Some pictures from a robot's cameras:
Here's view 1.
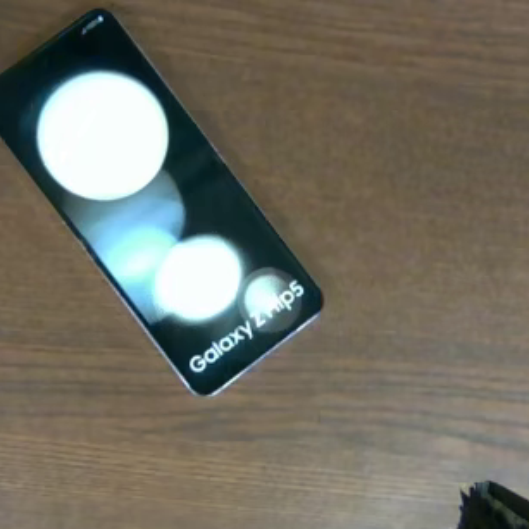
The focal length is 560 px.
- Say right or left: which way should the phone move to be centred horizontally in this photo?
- Right
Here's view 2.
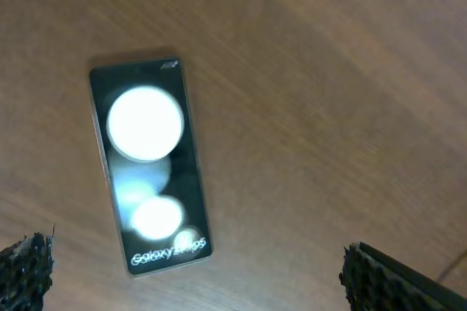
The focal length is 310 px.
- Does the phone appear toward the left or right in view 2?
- Left
